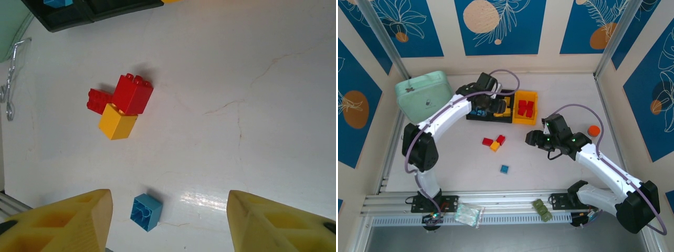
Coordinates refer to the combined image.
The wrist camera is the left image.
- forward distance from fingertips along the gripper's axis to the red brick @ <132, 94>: 17 cm
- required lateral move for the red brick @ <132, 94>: left
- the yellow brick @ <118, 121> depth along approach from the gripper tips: 17 cm
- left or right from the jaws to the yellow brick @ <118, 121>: left
